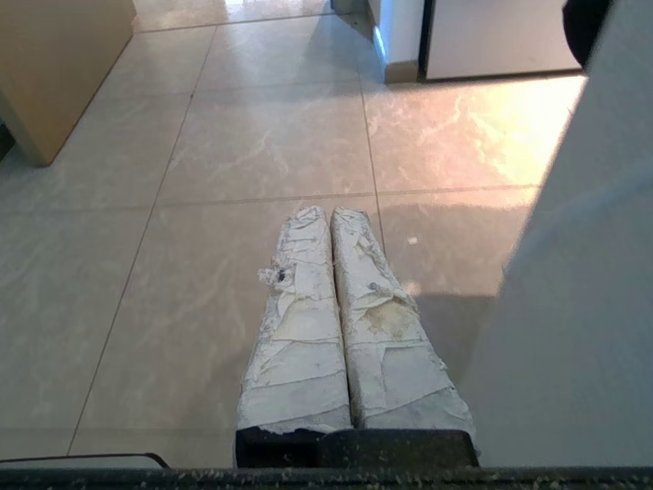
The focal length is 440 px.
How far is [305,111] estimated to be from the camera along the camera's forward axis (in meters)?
1.46

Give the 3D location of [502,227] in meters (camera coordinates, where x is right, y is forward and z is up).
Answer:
(0.412, 1.078, 0.042)

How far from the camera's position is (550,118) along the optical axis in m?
1.36

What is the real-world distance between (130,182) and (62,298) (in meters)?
0.42

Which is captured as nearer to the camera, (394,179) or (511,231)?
(511,231)

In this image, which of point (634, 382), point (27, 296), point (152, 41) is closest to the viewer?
point (634, 382)

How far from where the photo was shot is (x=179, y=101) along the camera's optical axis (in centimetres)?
154.9

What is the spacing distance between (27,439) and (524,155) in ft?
4.42

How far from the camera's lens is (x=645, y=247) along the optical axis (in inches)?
9.99

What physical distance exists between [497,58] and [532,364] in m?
1.33

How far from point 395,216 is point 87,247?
0.80 meters

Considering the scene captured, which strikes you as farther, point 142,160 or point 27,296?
point 142,160

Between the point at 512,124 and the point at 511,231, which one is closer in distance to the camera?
the point at 511,231

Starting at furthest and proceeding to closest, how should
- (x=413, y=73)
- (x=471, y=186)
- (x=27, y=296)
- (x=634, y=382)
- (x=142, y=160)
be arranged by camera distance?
(x=413, y=73)
(x=142, y=160)
(x=471, y=186)
(x=27, y=296)
(x=634, y=382)

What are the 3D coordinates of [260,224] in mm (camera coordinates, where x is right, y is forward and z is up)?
(-173, 1116, 52)

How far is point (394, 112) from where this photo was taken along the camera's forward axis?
4.677 feet

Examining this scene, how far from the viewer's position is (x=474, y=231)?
42.29 inches

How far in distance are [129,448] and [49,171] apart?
0.97 meters

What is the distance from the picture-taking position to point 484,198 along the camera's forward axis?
1.15 m

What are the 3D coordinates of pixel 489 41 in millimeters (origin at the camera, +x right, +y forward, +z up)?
(509, 1427, 643)

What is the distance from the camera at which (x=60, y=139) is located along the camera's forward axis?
1.38m

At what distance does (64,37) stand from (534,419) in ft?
5.66

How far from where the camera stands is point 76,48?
149.7cm
